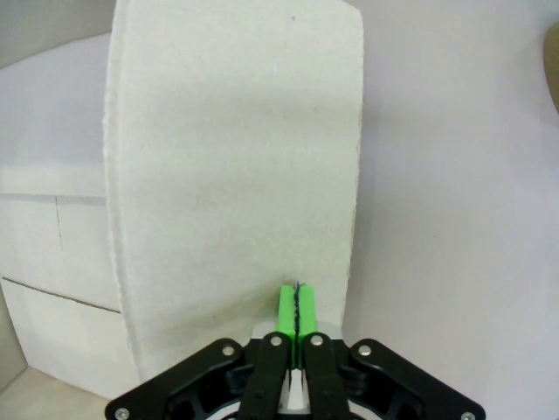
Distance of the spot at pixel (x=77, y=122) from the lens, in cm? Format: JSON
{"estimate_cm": 19.4}

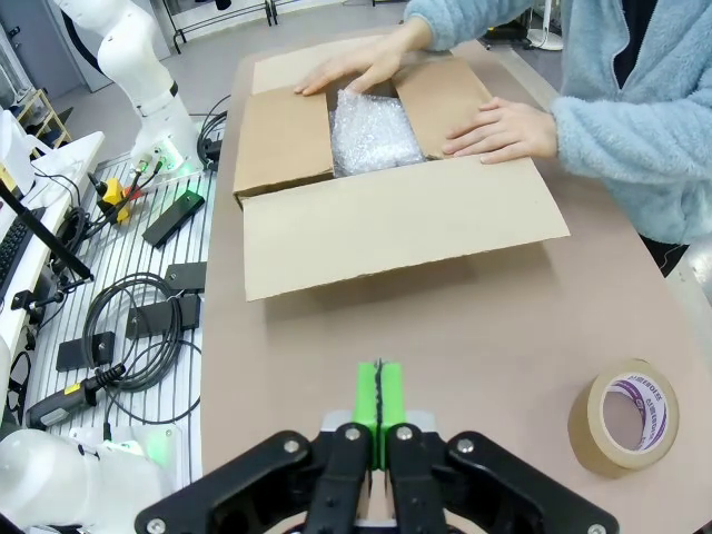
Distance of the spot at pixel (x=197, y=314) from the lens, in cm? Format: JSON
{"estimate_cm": 64.4}

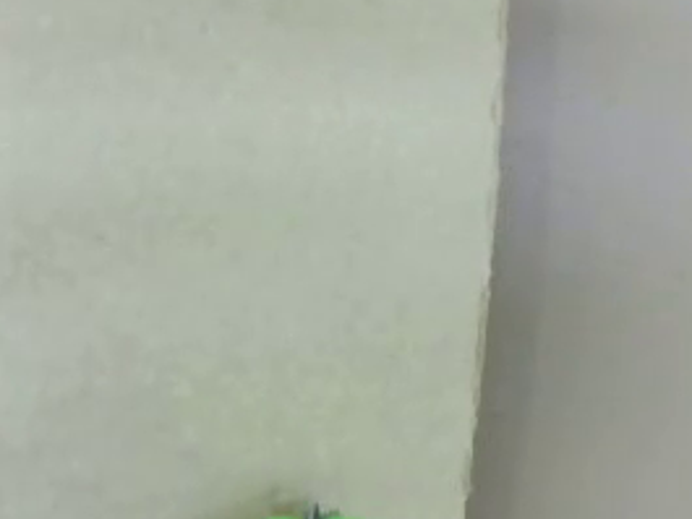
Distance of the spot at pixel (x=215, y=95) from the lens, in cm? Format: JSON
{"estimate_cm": 12.9}

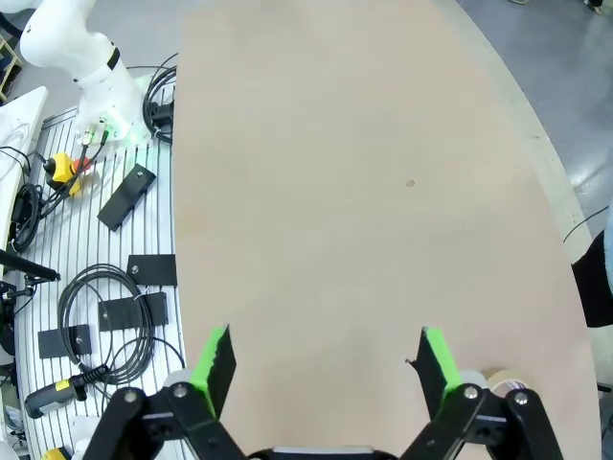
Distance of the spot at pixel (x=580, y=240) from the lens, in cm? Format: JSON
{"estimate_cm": 134.4}

